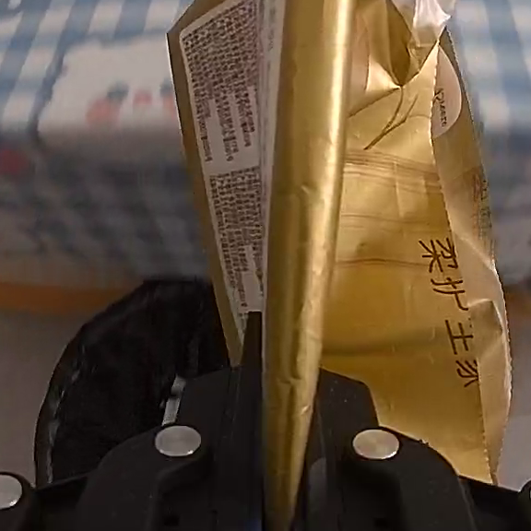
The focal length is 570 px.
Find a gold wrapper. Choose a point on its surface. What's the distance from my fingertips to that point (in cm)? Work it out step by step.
Where the fingertips would meet: pixel (286, 348), depth ≈ 12.9 cm
Gold wrapper: pixel (325, 121), depth ≈ 7.7 cm
Ahead = object depth − fingertip depth = 7.7 − 12.9 = -5.2 cm
Right of the fingertips ≈ 0.5 cm
Down from the fingertips ≈ -4.6 cm
Distance = √(ahead² + right² + down²) = √((-5.2)² + 0.5² + (-4.6)²) = 7.0 cm
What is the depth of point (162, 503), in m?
0.066
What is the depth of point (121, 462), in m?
0.071
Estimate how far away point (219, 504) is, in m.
0.070
